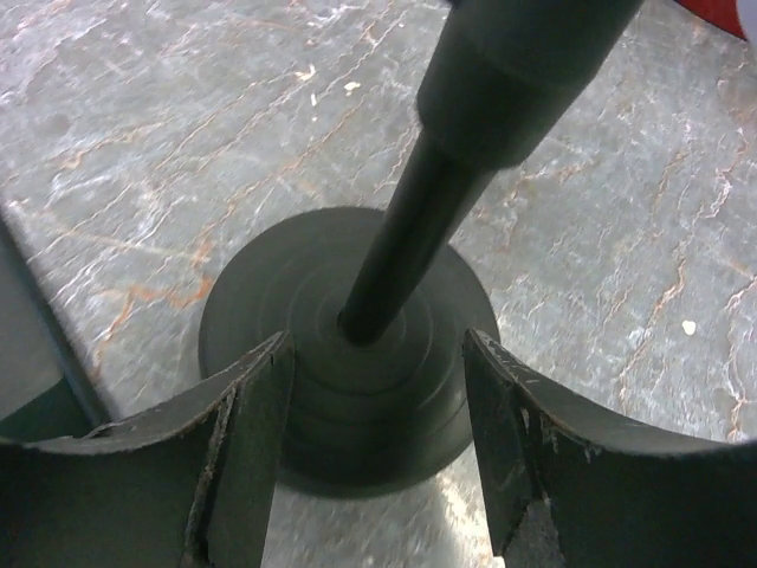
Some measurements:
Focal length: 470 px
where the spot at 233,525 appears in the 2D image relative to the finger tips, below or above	below
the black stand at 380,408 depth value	16 cm
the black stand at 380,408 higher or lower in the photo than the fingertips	lower
